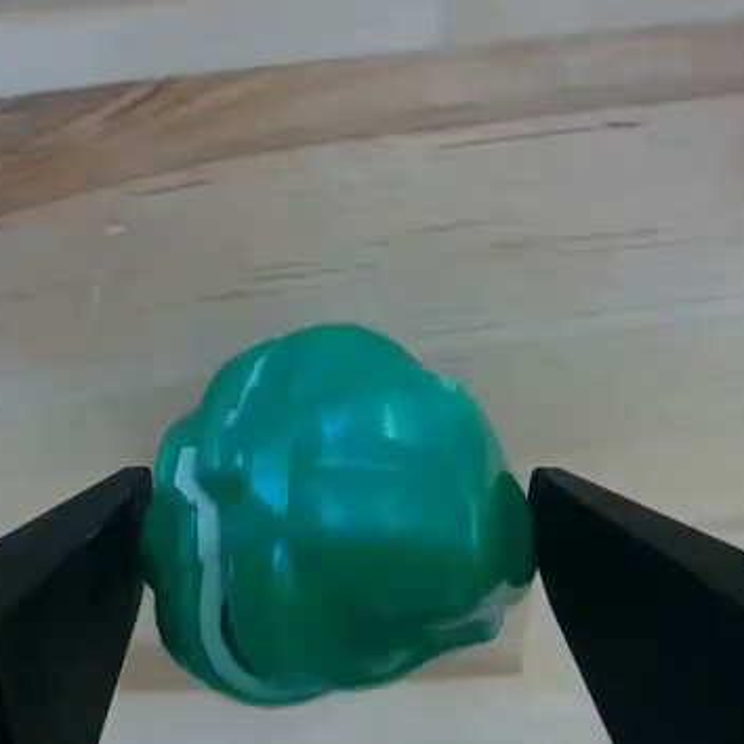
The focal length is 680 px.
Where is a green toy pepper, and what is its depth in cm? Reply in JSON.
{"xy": [341, 560], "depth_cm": 8.3}
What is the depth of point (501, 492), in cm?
9.2
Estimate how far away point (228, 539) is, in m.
0.086
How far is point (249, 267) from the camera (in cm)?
9.7
